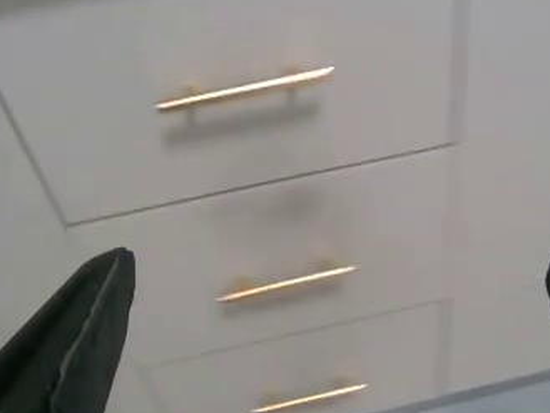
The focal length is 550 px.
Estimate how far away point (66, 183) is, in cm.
51.5
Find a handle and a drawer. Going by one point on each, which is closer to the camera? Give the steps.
Handle: at (316, 74), depth ≈ 49.1 cm
Drawer: at (97, 47), depth ≈ 44.4 cm
Comparison: 44.4 < 49.1
Answer: drawer
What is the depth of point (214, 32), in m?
0.456
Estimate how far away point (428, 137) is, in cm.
57.2
